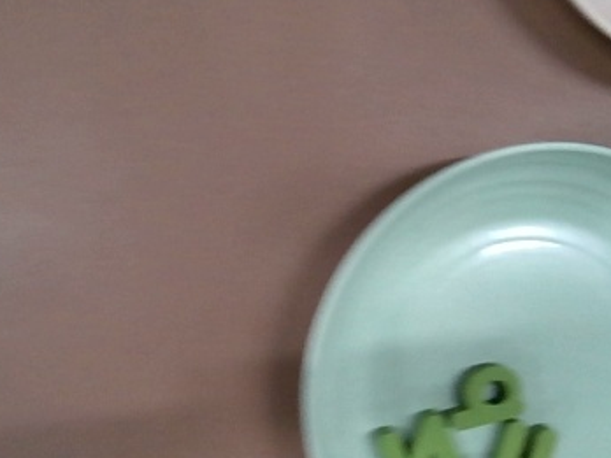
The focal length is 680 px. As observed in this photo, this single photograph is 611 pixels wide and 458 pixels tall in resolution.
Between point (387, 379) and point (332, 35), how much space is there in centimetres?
14.3

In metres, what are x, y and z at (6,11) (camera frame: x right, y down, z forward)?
(-0.115, -0.084, 0.268)

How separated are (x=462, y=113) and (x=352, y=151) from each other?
4.9 cm

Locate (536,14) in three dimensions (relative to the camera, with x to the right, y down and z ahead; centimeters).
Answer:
(9.7, -8.9, 28.8)

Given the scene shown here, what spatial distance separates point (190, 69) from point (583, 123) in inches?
6.55

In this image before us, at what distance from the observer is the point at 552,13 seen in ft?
0.947

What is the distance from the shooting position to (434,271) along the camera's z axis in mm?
282

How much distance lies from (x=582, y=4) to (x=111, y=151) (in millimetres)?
193

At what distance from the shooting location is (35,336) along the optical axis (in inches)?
10.75

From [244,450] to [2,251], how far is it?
0.127 meters

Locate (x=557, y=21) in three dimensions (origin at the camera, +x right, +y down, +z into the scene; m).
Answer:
(0.106, -0.087, 0.289)

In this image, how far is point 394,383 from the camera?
283mm

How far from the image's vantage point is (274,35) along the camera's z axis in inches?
10.95

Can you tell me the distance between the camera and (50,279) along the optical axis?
0.273 metres

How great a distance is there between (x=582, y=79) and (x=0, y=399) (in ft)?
0.904

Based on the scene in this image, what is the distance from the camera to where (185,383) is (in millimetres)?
279

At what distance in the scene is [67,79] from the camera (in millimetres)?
271

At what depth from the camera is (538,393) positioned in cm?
28.9
